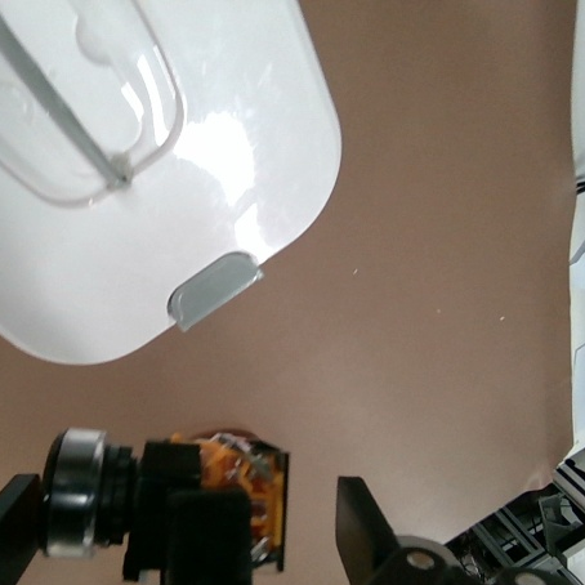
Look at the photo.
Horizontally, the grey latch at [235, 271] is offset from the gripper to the right.
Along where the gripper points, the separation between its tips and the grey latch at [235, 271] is 15.6 cm.
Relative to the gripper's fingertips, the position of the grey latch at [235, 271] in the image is higher.
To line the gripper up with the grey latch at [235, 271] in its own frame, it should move 1.9 cm to the right and 7.6 cm up.
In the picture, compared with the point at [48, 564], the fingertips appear higher.
